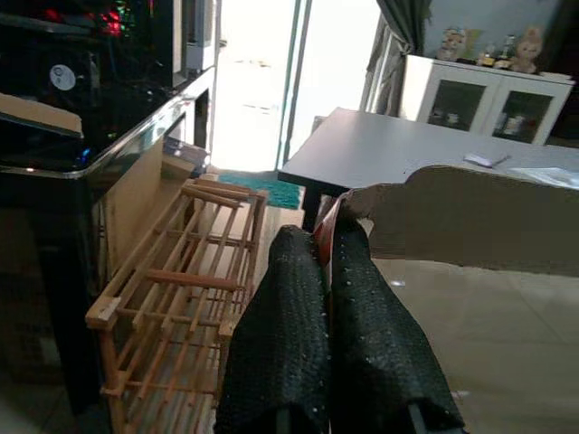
Out of the surface at (171, 242) and the surface at (478, 183), the one further from the camera is the surface at (171, 242).
As far as I can tell, the surface at (170, 246) is 86 centimeters from the camera.
The distance from the camera to the surface at (564, 229) is 11 centimeters.
The surface at (91, 199) is farther from the camera than the surface at (395, 250) by 45 centimeters.
The distance of the surface at (478, 183) from the surface at (395, 250) is about 3 centimeters.
A string stretched from the surface at (394, 251) to the surface at (171, 242) would measure 82 centimeters.
A straight line from the surface at (91, 199) to the surface at (564, 229) would be 60 centimeters long.
The depth of the surface at (394, 251) is 11 centimeters.
